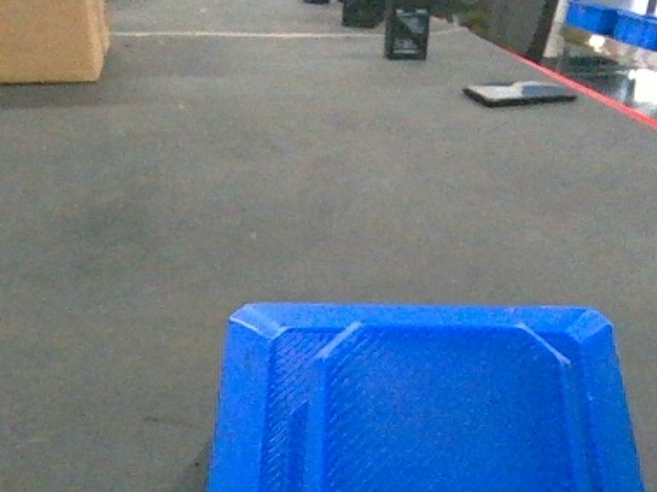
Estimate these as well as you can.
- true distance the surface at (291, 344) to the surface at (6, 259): 57.1 cm
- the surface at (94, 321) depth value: 49.9 cm
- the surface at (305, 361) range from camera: 7.1 cm
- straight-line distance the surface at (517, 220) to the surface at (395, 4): 68.4 cm
